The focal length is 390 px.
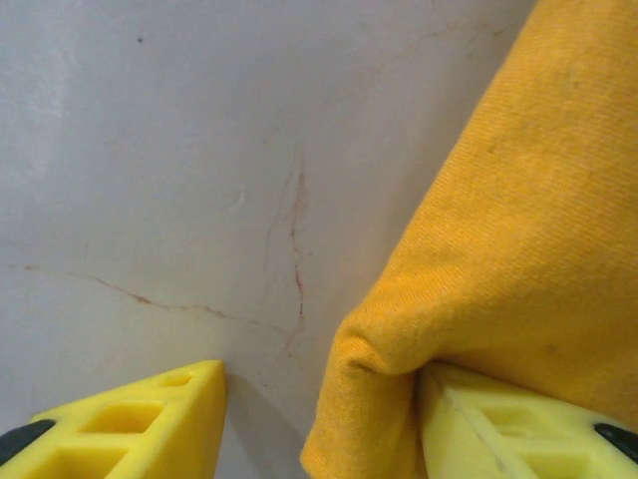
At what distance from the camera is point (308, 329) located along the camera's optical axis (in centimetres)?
8.9

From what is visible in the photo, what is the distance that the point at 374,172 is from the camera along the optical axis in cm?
7.8

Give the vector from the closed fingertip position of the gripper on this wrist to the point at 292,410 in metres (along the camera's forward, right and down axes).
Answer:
(0.002, -0.007, 0.009)

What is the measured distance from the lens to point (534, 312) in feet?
0.208

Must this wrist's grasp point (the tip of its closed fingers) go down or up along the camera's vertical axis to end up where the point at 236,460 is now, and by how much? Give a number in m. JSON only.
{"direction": "down", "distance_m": 0.024}

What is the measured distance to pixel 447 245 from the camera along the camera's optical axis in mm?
68

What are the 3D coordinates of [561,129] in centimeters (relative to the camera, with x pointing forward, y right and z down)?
(5.9, 3.7, -1.7)

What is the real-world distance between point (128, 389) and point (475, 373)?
70 millimetres

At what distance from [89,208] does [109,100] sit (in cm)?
2.1

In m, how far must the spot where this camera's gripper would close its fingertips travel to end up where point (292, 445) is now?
0.022

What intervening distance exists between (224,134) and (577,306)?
6.8 centimetres

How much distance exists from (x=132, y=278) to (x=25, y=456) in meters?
0.035

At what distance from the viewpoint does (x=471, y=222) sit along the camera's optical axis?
0.218 feet

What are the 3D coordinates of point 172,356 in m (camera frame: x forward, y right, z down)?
(0.089, -0.033, 0.027)

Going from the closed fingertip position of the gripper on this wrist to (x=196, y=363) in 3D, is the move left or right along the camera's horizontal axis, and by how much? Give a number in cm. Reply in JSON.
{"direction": "left", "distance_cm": 2.8}

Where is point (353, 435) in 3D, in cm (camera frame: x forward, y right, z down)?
(7.6, 0.7, 3.8)

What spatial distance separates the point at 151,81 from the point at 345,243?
0.157 feet

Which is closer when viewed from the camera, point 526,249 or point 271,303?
point 526,249

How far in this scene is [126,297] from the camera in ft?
0.274

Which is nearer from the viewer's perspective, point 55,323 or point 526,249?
point 526,249

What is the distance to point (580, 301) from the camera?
62mm

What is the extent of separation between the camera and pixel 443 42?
0.231ft

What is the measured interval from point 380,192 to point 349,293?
0.92 inches

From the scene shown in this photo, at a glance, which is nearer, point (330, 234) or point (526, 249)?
point (526, 249)

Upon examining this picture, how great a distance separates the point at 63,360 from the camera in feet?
0.288
